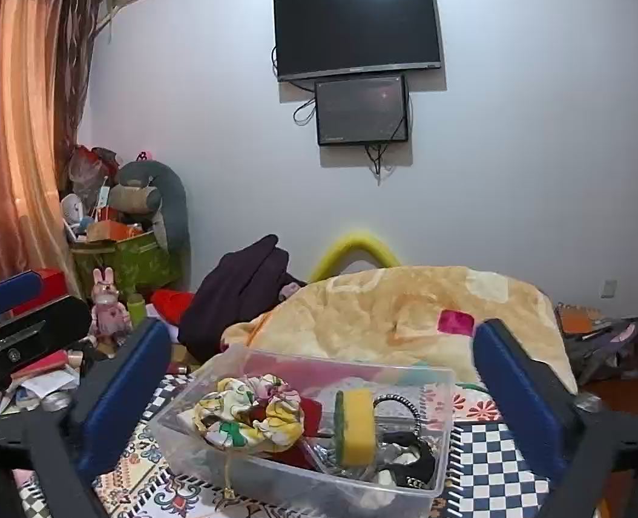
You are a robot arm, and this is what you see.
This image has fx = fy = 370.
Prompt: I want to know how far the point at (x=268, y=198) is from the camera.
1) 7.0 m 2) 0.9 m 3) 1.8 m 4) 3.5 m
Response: 3

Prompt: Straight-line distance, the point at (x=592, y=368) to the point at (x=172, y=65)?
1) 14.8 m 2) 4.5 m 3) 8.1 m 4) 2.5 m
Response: 4

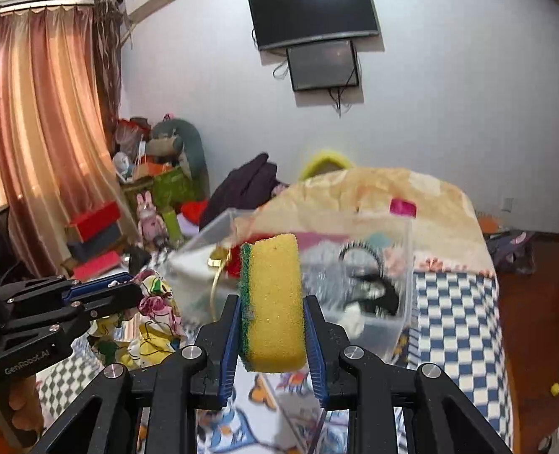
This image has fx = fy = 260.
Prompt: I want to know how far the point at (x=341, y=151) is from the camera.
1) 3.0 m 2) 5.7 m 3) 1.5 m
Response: 3

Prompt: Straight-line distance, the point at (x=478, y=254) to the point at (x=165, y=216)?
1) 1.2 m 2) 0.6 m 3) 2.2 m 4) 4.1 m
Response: 1

